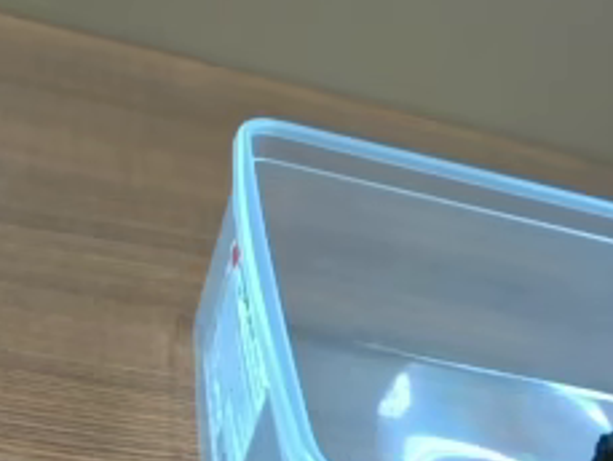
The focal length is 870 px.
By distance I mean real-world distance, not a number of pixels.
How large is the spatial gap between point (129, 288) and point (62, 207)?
0.203 ft

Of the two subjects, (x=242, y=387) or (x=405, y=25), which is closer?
(x=242, y=387)

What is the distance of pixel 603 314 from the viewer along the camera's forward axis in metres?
0.416

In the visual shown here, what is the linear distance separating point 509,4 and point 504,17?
1.0 centimetres

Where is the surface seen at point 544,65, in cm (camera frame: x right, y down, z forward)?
(17.4, -12.4, 67.0)

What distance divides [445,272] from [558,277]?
0.051 m

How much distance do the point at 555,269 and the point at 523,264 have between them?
0.051ft

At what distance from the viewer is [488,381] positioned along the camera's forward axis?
1.392ft

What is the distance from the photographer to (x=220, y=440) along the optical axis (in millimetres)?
291

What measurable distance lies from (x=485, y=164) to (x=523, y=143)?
0.074 meters

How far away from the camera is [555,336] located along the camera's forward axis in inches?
16.44

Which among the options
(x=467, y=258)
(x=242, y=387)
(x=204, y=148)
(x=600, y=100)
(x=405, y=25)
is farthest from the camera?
(x=600, y=100)

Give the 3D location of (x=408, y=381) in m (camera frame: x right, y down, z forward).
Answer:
(0.043, 0.067, 0.402)

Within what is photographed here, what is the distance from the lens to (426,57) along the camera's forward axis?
650mm

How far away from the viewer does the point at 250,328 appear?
0.825 feet

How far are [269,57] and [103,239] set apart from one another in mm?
267

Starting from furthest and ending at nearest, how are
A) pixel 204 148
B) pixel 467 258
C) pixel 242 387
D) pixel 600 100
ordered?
pixel 600 100
pixel 204 148
pixel 467 258
pixel 242 387

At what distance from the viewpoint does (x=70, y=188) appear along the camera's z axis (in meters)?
0.429

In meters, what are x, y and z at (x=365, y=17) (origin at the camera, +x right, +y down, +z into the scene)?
(0.040, -0.152, 0.623)

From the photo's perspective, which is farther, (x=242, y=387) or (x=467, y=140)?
(x=467, y=140)

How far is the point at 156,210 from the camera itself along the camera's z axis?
44.2cm

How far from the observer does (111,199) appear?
0.436 m
